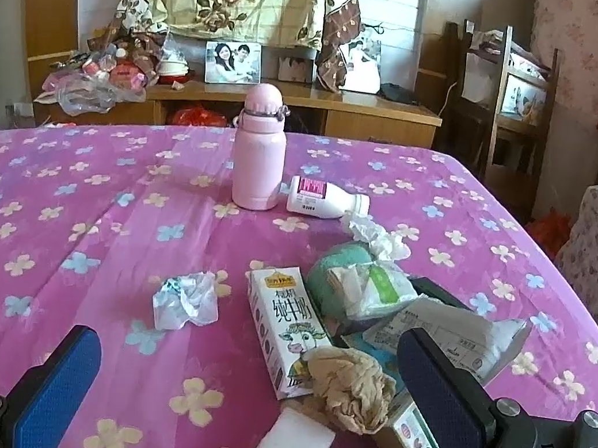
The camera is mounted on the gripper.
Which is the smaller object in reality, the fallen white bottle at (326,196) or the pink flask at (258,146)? the fallen white bottle
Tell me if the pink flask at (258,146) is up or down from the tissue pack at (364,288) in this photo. up
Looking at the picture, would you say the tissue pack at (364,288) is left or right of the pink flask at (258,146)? right
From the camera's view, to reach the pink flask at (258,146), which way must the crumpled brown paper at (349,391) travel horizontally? left
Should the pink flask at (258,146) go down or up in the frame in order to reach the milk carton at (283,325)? down
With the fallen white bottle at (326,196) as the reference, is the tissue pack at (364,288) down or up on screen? down
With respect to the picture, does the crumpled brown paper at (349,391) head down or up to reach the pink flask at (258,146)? up
